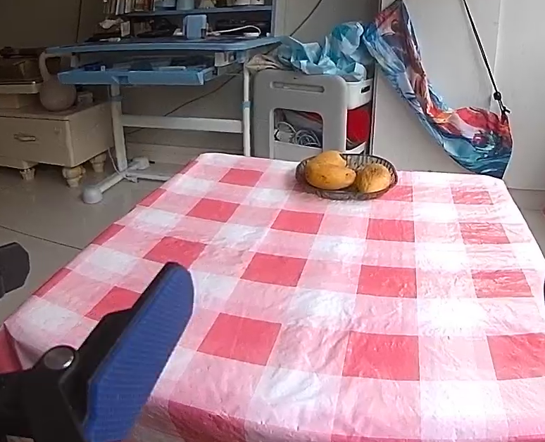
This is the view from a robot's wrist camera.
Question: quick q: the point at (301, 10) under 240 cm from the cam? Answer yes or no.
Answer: yes

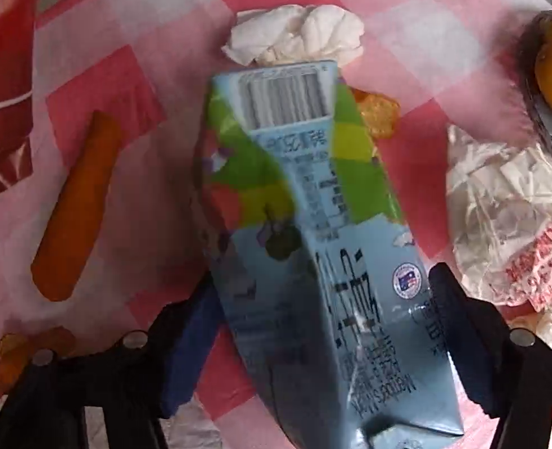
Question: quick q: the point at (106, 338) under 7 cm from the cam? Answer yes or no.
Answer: no

